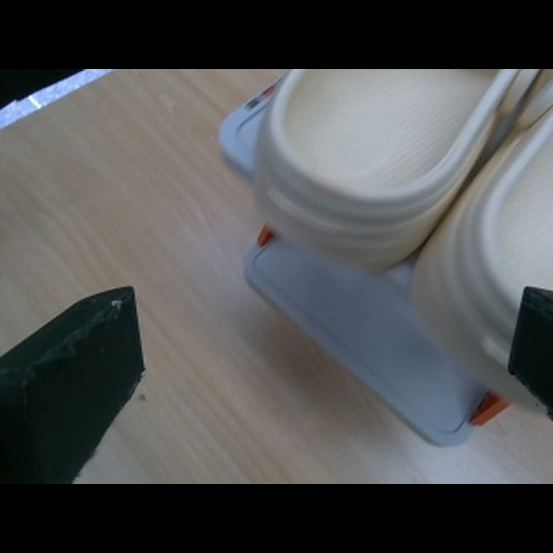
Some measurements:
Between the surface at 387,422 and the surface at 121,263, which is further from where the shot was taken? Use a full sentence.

Of the pair the surface at 121,263 and the surface at 387,422, the one farther out is the surface at 121,263.

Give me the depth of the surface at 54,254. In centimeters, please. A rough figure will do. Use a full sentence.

From where the picture was taken, the surface at 54,254 is about 37 cm away.

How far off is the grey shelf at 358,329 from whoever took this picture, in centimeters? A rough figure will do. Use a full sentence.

The grey shelf at 358,329 has a depth from the camera of 33 cm.

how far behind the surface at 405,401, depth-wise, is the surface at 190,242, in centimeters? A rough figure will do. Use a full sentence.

Seen from the camera, the surface at 190,242 lies further off than the surface at 405,401 by about 7 cm.

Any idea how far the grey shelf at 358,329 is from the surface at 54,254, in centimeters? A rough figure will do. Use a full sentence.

A string stretched from the grey shelf at 358,329 to the surface at 54,254 would measure 30 cm.

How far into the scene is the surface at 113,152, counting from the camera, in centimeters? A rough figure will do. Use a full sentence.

The surface at 113,152 lies at roughly 42 cm from the camera.

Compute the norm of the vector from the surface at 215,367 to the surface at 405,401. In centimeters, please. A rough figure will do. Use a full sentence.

In the real scene, the surface at 215,367 and the surface at 405,401 are separated by 16 cm, point to point.

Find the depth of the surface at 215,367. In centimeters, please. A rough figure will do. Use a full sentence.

Measured from the camera, the surface at 215,367 is 32 cm away.

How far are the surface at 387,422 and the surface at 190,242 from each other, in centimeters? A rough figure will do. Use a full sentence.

Measured point to point, the surface at 387,422 and the surface at 190,242 are 24 cm apart.

